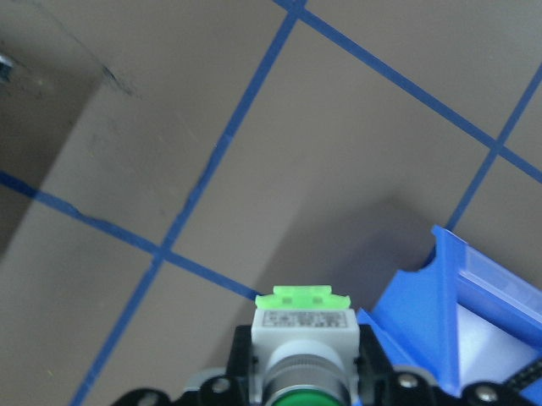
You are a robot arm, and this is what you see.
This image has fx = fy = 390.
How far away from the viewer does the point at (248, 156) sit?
Maybe 33.9 cm.

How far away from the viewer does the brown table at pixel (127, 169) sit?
Maybe 32.2 cm.

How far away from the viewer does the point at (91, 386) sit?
Maybe 34.9 cm.

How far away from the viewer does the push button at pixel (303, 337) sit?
Maybe 14.5 cm.

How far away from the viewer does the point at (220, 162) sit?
Maybe 33.5 cm.

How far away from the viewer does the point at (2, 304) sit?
Maybe 32.3 cm.

